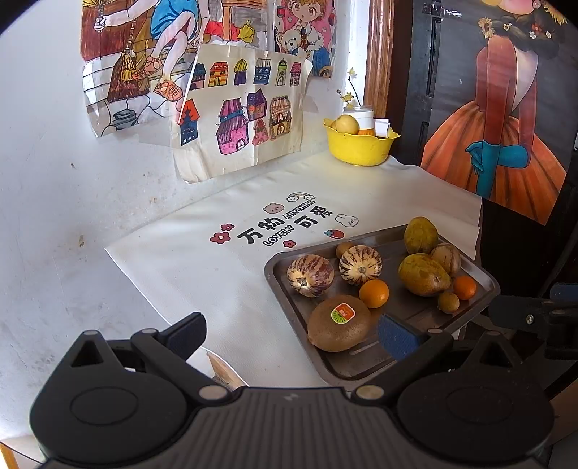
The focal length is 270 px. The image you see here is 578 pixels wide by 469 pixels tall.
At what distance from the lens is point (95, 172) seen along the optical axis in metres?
0.311

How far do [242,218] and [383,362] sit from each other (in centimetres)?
32.2

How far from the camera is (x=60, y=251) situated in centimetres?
30.5

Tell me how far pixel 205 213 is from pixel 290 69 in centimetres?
39.1

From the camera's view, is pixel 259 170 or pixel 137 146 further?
pixel 259 170

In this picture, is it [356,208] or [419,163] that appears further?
[419,163]

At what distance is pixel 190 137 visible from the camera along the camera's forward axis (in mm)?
422

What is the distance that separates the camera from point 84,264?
1.143 ft

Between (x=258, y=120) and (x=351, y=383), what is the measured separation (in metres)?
0.511

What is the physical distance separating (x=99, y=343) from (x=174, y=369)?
0.033 meters

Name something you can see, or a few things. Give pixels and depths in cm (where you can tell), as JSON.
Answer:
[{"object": "white wall", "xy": [54, 180]}, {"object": "metal tray", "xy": [481, 274], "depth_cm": 33.1}, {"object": "sticker", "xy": [343, 312], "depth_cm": 23.7}, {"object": "yellow bowl", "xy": [358, 146], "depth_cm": 62.4}]

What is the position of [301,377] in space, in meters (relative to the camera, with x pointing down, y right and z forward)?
(0.120, 0.010, 0.235)

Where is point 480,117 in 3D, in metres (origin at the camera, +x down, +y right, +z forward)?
(-0.468, 0.663, 0.680)

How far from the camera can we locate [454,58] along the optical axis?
0.616 m

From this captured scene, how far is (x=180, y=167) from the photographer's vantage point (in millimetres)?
423

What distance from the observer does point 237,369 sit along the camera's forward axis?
0.239 m

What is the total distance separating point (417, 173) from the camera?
67.9 centimetres

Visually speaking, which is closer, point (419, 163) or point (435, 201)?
point (435, 201)
